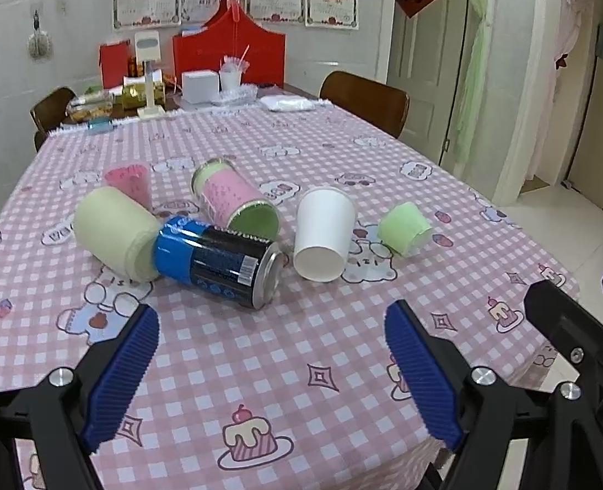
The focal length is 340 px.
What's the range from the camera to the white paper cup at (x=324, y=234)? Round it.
34 centimetres.
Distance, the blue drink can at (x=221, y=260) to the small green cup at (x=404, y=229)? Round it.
21 centimetres.
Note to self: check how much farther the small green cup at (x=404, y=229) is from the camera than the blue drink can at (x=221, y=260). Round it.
9 centimetres.
